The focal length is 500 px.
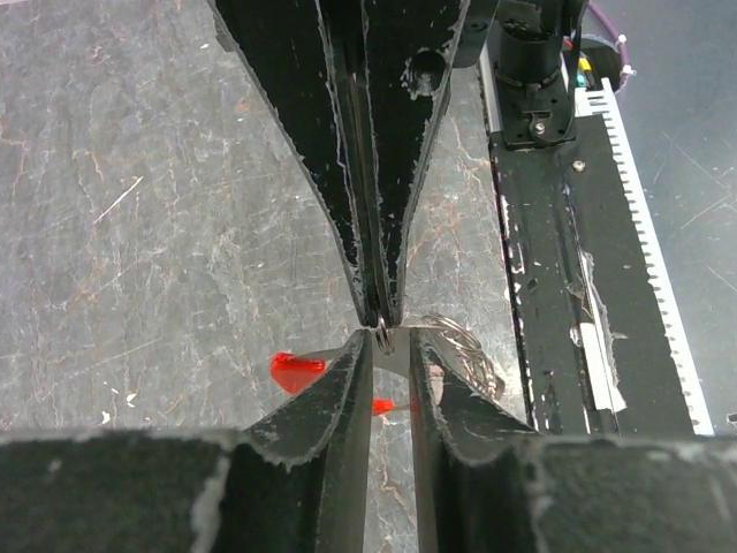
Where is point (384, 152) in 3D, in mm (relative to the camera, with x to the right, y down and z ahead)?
(4, -27, 109)

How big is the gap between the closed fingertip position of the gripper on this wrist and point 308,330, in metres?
0.29

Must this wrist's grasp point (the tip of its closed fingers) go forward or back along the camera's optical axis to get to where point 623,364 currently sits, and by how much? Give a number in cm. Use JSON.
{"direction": "forward", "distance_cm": 22.7}

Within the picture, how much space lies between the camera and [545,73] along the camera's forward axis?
0.48 m

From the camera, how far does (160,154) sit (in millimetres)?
557

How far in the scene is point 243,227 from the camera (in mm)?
496

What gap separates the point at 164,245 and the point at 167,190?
0.07m

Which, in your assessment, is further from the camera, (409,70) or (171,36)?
(171,36)

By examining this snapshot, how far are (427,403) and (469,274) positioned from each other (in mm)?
350

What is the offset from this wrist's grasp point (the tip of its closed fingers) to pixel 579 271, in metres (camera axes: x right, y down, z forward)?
(0.175, -0.023, 0.267)

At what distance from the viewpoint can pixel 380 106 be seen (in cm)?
10.2

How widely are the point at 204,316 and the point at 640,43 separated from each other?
0.53 meters

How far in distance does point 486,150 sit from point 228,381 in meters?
0.32

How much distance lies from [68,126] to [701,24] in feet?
2.37

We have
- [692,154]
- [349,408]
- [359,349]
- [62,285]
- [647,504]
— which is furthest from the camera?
[62,285]

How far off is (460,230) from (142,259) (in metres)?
0.31

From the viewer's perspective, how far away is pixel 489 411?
86 mm

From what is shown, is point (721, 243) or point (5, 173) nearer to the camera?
point (721, 243)

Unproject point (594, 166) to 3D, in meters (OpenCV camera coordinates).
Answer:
(0.213, -0.103, 0.456)

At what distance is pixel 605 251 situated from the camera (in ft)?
1.37

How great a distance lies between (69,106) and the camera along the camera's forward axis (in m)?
0.62

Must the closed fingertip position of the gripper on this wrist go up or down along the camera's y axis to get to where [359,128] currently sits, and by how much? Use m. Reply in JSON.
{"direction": "up", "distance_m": 0.051}

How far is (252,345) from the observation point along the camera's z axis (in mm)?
439

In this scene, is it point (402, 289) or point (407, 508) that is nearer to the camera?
point (402, 289)

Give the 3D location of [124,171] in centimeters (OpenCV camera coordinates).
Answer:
(-26.5, -11.5, 55.5)

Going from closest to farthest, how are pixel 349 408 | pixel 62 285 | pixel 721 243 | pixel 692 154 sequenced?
1. pixel 349 408
2. pixel 721 243
3. pixel 692 154
4. pixel 62 285

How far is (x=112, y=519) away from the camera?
0.03m
